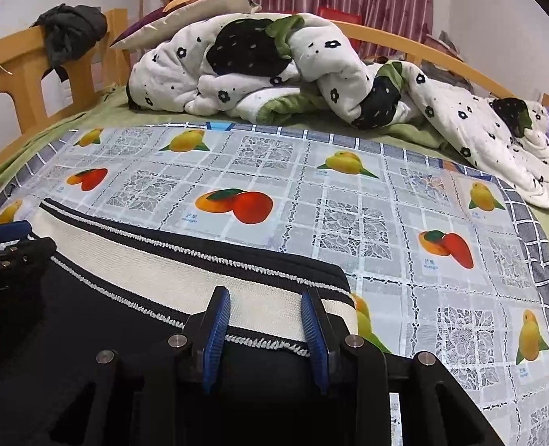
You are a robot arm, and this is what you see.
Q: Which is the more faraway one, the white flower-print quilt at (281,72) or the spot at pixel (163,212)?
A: The more distant is the white flower-print quilt at (281,72).
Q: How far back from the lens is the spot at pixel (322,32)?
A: It's about 342 mm away.
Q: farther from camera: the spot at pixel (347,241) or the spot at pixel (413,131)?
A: The spot at pixel (413,131) sits farther back.
